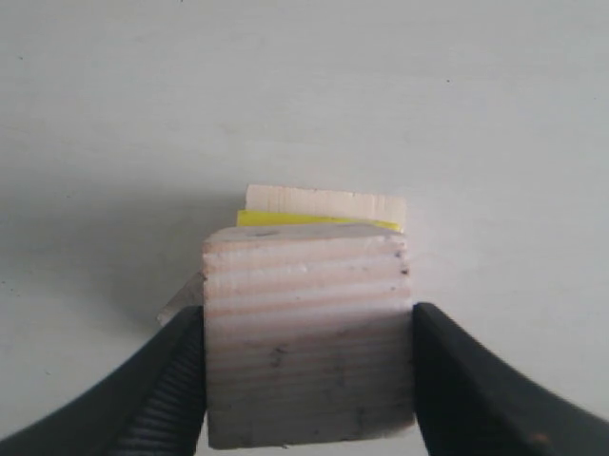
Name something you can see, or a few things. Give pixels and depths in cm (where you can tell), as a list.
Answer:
- medium cube [309, 332]: 10.4 cm
- yellow cube [314, 218]

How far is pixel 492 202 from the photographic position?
306 millimetres

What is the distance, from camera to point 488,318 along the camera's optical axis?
0.996ft

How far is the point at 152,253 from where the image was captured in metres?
0.329

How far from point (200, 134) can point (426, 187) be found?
0.160m

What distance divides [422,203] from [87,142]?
0.786 feet

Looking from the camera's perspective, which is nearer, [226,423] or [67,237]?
[226,423]

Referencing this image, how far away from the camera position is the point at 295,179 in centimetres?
32.0

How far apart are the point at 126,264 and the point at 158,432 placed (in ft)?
0.882

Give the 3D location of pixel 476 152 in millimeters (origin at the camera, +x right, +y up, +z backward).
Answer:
(113, 37, -308)

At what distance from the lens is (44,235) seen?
1.111 ft

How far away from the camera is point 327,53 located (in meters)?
0.322

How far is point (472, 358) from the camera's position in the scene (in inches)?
3.43

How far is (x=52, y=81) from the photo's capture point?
0.343m

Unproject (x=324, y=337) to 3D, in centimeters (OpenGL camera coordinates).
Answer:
(0.4, -2.7, -9.7)

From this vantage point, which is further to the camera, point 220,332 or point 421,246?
point 421,246

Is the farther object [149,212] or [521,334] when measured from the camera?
[149,212]

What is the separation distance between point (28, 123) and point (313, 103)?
8.19 inches
